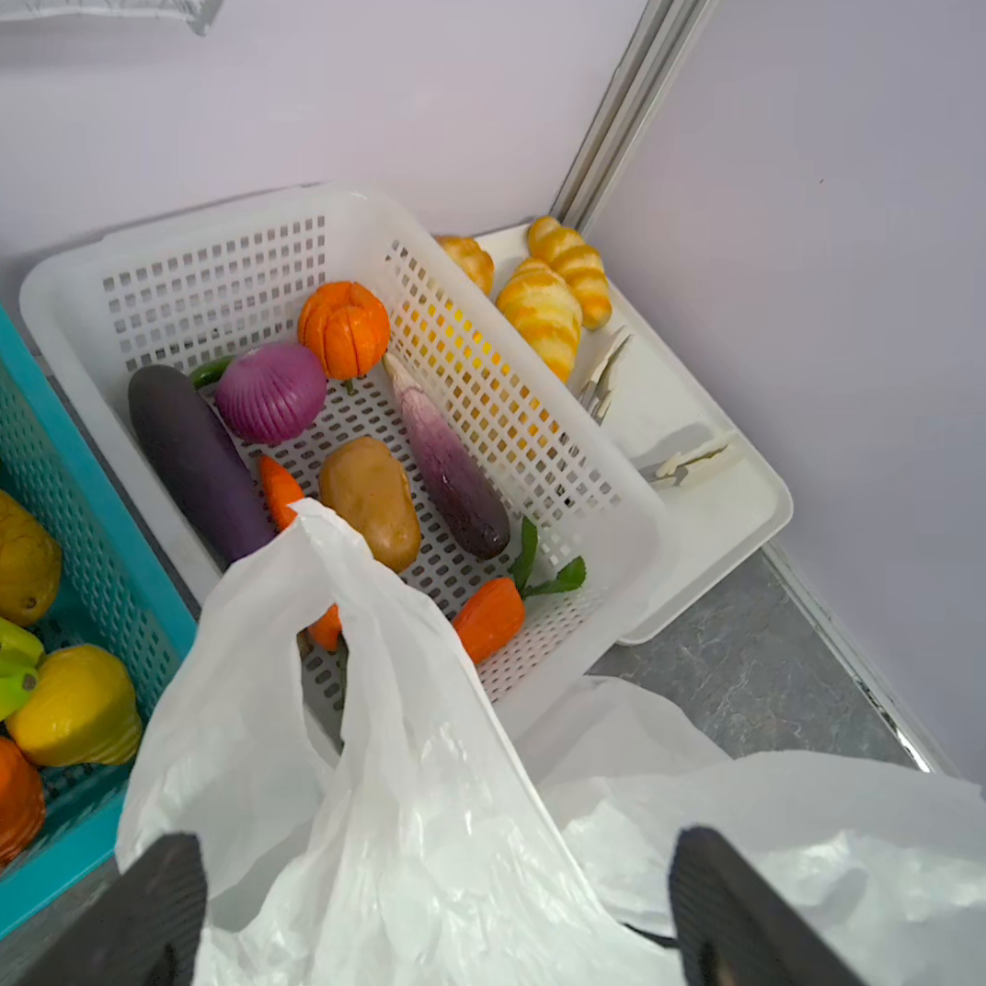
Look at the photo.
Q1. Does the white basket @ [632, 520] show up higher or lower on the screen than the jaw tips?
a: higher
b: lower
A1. a

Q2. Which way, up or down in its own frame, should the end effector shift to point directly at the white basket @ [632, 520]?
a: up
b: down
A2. b

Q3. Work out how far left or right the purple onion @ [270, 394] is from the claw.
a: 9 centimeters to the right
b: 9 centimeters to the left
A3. b

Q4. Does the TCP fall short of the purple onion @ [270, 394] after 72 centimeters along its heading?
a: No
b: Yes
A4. a

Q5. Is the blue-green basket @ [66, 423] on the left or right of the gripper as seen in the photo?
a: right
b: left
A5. b

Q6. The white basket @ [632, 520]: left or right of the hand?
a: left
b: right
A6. b

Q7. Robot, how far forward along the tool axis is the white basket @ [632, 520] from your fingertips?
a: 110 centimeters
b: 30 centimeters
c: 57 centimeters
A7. b

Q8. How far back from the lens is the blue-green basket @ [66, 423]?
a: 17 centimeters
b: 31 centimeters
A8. b

